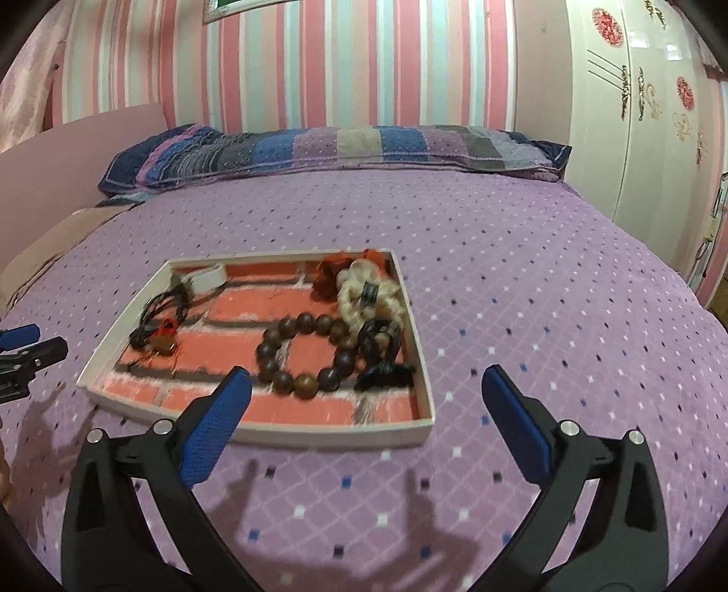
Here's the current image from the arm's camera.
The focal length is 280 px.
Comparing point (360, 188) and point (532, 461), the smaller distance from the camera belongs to point (532, 461).
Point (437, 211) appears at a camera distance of 566 mm.
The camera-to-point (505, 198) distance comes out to 671 mm.
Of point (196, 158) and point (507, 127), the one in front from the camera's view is point (196, 158).
